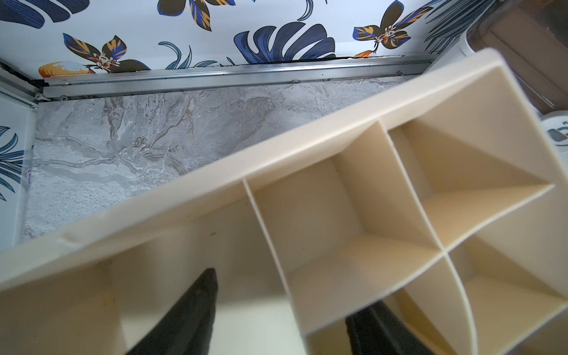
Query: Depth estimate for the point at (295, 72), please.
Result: Depth: 38.8 cm.
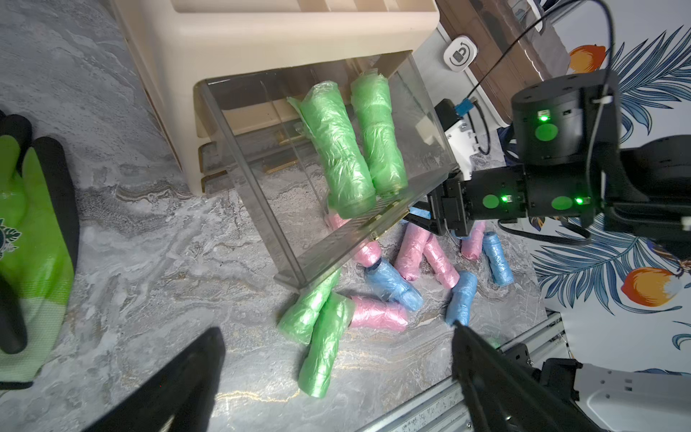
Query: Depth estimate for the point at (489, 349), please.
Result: Depth: 8.2 cm.
